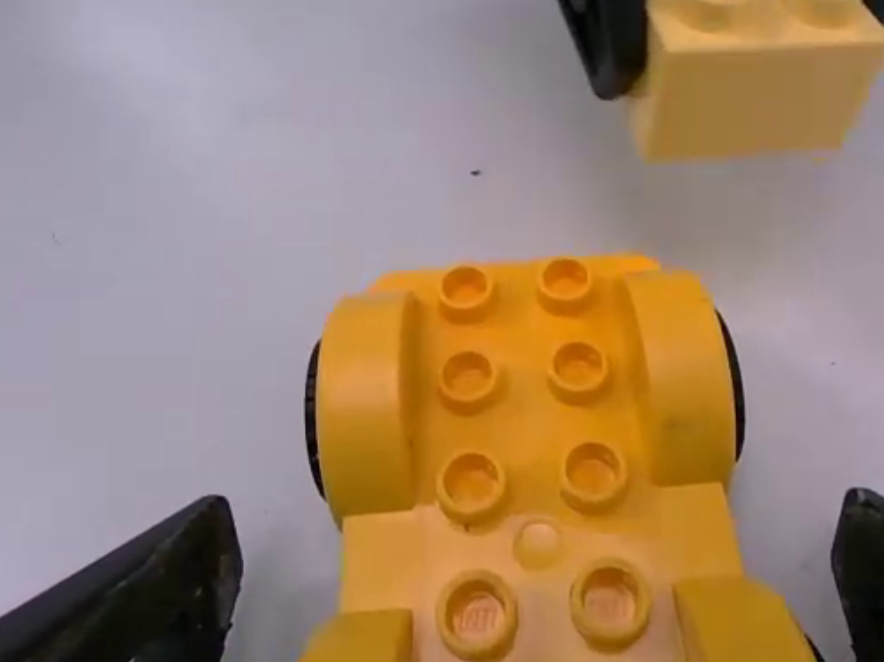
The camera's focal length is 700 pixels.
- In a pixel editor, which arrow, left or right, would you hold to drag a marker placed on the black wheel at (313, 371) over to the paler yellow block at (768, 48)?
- right
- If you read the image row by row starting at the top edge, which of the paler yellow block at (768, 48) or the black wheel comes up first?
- the paler yellow block
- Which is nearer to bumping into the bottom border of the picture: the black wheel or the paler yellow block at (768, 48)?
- the black wheel
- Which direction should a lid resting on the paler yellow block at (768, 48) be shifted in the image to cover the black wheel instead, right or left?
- left
